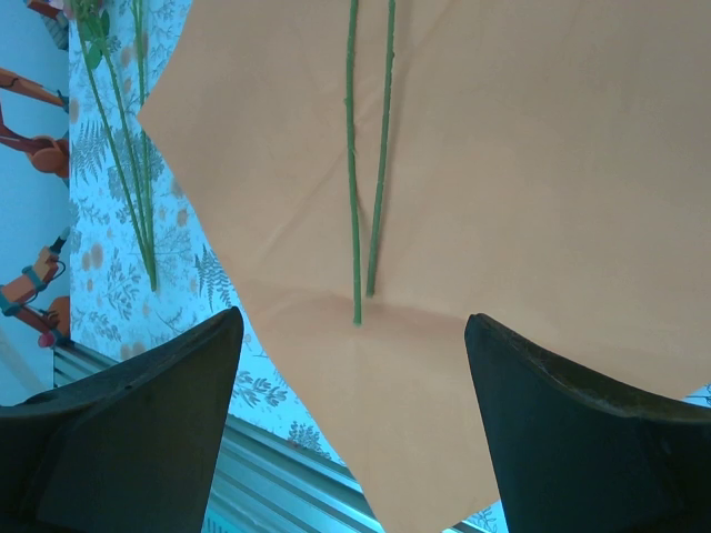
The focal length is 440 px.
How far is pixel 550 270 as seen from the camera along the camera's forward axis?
27.1 centimetres

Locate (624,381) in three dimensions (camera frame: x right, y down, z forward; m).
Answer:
(0.153, 0.067, 0.249)

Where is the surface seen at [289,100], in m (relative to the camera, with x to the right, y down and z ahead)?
(-0.063, -0.151, 0.400)

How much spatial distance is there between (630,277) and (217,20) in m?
0.457

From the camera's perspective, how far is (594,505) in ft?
0.230

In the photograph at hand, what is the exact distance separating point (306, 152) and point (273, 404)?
24.4 centimetres

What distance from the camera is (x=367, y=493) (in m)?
0.362

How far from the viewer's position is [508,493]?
108 millimetres

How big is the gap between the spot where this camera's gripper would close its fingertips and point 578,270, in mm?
176

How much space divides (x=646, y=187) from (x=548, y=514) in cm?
21.8

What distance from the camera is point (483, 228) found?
0.296 m

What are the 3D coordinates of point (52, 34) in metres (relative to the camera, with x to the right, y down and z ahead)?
(-0.511, -0.385, 0.726)

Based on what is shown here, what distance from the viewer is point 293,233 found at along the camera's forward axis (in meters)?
0.402

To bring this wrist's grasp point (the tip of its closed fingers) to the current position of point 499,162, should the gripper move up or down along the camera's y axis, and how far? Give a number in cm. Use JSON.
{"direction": "up", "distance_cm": 8.7}

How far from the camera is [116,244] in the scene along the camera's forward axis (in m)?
0.615

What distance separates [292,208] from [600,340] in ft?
0.880

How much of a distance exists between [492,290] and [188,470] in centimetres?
23.4

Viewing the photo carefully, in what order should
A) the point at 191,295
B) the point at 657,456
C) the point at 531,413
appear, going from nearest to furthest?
the point at 657,456
the point at 531,413
the point at 191,295

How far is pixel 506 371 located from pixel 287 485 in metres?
0.381

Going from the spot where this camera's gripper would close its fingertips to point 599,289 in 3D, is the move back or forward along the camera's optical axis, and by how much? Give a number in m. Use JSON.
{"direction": "forward", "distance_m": 0.106}

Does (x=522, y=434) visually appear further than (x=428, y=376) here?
No

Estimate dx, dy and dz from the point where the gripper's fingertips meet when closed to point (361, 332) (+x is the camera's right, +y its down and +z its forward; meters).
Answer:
(0.005, 0.037, 0.211)

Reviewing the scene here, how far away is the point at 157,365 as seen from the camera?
0.094 metres

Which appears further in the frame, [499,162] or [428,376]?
[428,376]

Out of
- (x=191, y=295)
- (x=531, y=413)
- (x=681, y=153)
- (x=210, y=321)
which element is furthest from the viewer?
(x=191, y=295)

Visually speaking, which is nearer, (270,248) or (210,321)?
(210,321)

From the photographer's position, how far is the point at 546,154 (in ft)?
0.887
